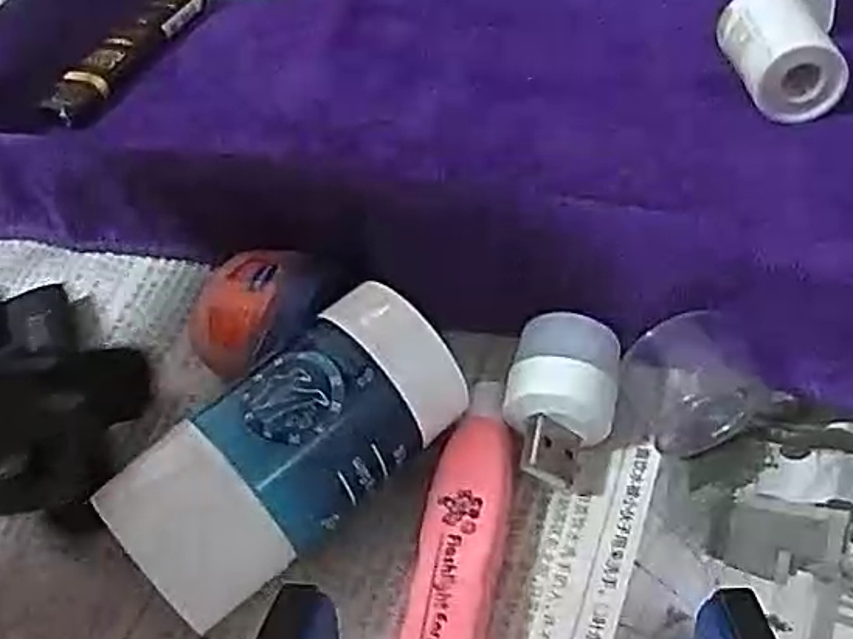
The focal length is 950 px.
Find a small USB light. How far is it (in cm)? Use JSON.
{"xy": [560, 393], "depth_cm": 19.3}
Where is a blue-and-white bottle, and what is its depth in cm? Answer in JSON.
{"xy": [289, 455], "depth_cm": 17.6}
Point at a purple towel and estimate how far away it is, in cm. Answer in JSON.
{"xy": [498, 121], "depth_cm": 27.3}
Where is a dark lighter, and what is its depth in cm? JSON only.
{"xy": [118, 59], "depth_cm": 30.7}
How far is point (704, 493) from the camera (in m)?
0.20
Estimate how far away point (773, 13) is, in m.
0.25
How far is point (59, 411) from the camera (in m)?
0.15
